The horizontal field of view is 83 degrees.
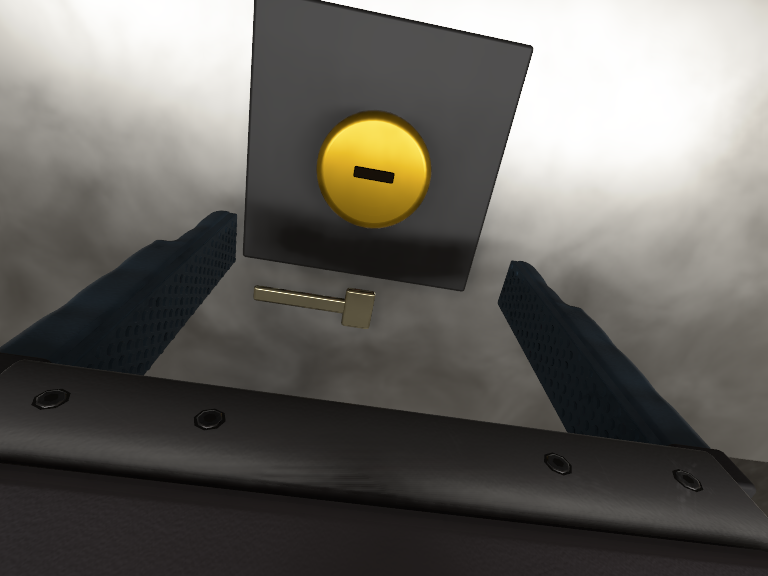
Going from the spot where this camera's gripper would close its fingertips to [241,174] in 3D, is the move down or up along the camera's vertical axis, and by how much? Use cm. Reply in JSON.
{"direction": "up", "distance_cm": 4.8}

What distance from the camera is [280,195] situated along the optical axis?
0.230 m

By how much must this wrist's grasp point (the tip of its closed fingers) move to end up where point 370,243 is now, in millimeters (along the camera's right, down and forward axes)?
(-3, -12, 35)

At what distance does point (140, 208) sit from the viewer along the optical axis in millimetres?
243

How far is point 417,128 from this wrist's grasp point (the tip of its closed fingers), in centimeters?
7.0

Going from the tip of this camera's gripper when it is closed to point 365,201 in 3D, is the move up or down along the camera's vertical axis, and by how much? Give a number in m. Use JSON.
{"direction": "up", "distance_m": 0.026}

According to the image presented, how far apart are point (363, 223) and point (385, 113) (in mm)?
49

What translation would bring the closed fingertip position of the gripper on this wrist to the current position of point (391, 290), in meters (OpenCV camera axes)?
(0.009, 0.015, 0.058)

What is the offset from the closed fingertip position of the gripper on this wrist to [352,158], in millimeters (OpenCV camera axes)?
(-9, -43, -18)

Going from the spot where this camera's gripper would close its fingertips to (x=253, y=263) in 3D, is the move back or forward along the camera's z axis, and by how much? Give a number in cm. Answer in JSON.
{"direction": "forward", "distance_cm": 5.0}

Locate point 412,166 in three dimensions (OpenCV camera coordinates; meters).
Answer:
(0.013, -0.054, 0.192)

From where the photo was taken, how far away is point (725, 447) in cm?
32.5

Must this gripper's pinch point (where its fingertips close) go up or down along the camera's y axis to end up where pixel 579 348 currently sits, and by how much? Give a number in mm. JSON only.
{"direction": "down", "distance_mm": 32}

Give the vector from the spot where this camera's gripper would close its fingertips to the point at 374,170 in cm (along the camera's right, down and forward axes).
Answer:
(0.1, -3.8, -1.7)

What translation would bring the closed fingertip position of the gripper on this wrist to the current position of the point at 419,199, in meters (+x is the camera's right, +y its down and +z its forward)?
(0.021, -0.027, -0.010)

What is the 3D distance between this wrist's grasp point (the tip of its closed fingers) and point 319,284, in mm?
67

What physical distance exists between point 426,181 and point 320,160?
4.8 centimetres

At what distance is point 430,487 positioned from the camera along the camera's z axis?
0.065m

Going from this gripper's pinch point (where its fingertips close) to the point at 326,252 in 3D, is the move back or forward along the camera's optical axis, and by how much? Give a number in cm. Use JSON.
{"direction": "forward", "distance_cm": 3.7}

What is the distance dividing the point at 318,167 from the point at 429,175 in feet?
0.162
